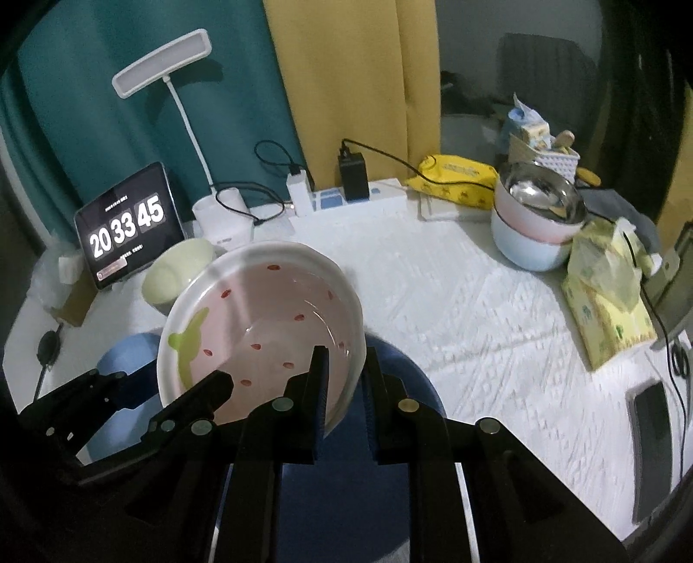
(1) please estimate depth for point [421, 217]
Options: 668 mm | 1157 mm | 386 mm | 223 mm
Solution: 386 mm
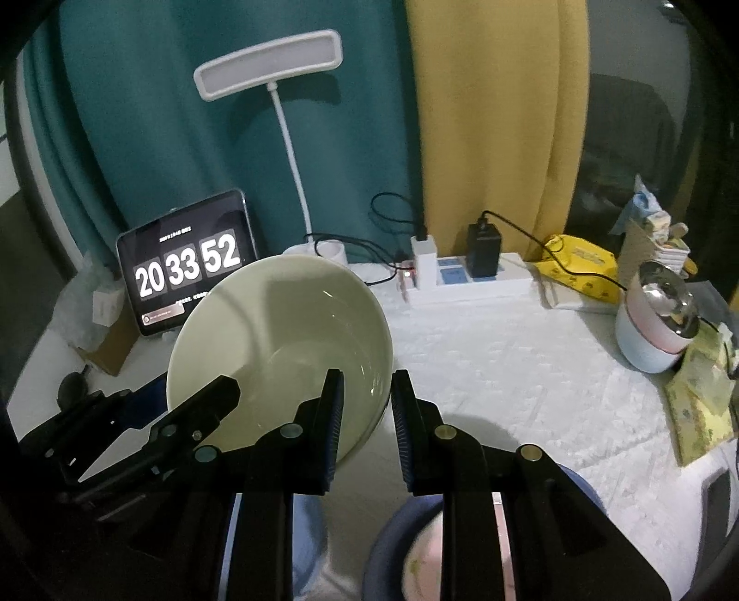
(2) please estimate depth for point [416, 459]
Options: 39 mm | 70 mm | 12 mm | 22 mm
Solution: 70 mm
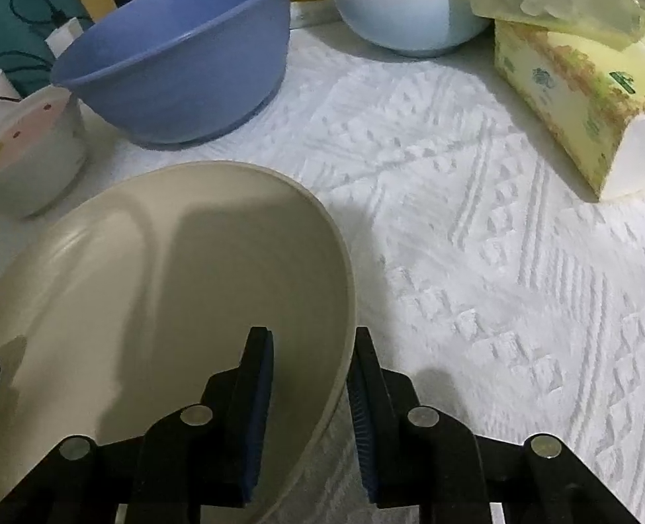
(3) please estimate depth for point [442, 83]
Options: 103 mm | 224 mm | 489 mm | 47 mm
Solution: 224 mm
